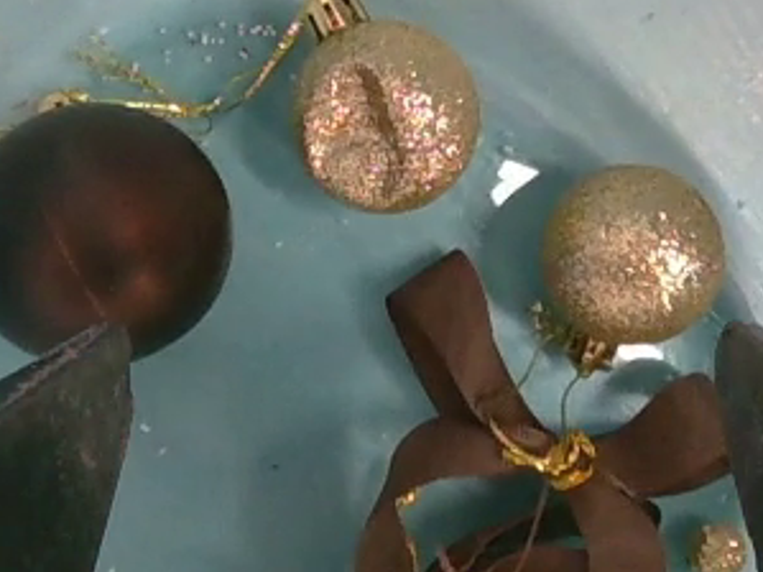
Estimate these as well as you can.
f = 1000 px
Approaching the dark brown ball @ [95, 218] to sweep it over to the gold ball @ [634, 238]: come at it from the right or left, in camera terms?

Left

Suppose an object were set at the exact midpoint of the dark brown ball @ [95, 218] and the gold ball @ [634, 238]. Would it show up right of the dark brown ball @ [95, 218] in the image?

Yes

